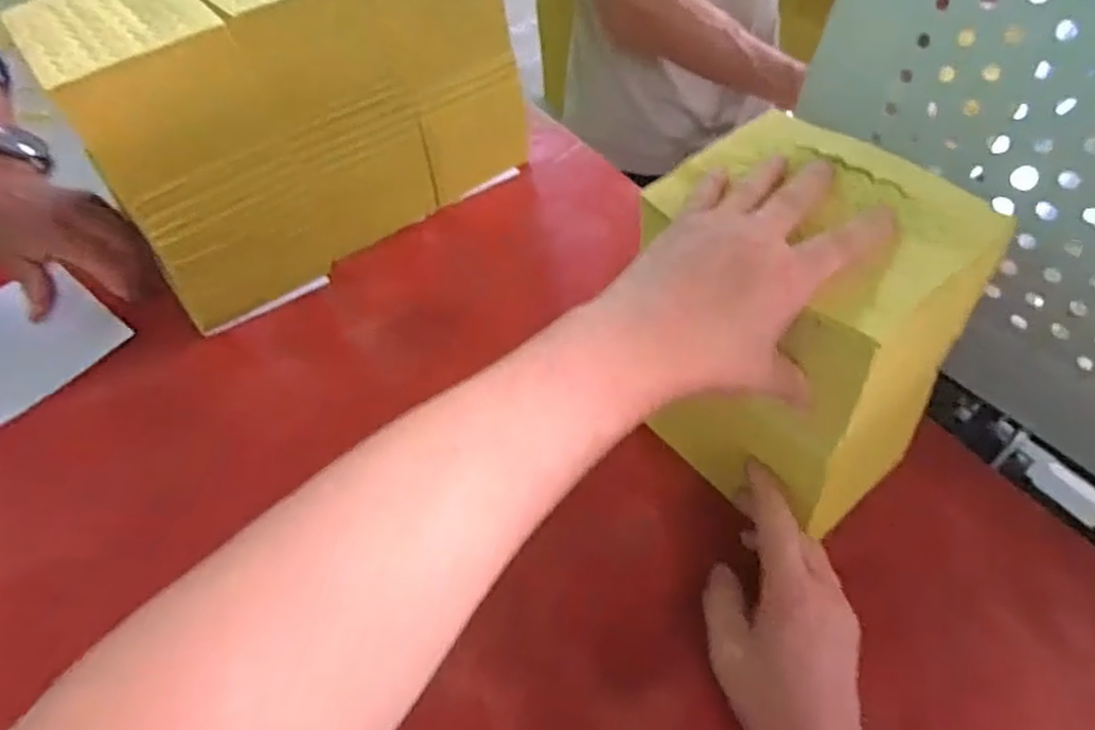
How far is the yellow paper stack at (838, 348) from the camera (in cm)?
45.0
